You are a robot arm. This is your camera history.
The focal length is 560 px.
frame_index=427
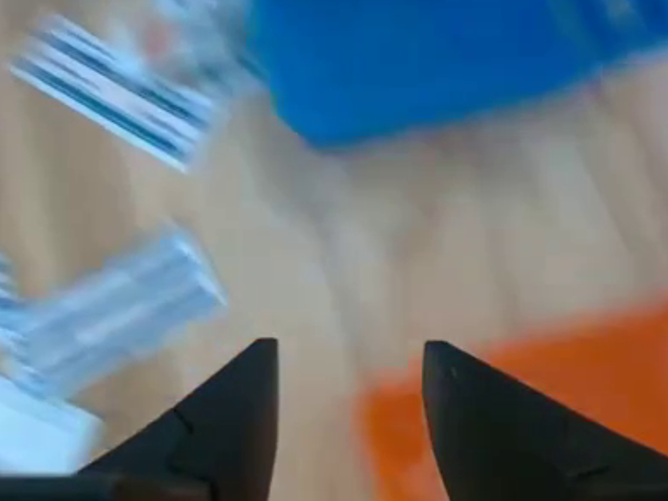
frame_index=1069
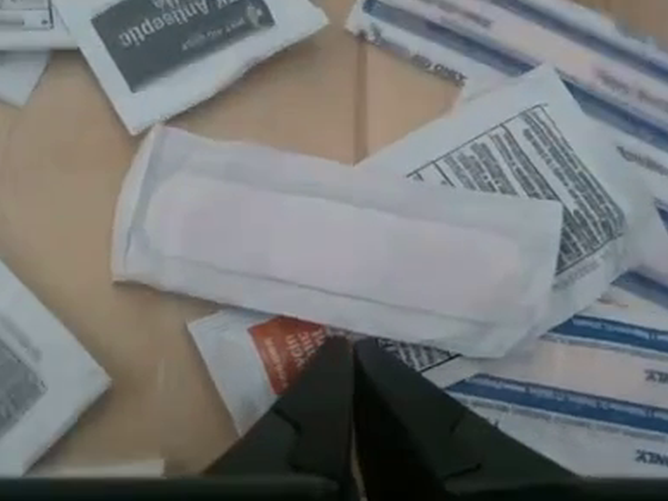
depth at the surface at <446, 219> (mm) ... 123
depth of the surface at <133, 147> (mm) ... 123
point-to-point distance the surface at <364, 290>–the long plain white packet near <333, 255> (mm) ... 10
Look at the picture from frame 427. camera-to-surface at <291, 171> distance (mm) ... 265
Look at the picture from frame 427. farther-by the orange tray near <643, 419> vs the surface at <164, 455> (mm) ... 185
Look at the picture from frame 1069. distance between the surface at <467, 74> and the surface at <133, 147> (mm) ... 80
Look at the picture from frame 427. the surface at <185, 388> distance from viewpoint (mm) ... 232
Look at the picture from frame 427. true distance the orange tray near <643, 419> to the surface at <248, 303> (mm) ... 178
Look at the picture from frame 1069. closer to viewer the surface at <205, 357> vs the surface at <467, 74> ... surface at <205, 357>
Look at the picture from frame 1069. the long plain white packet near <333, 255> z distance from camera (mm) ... 119
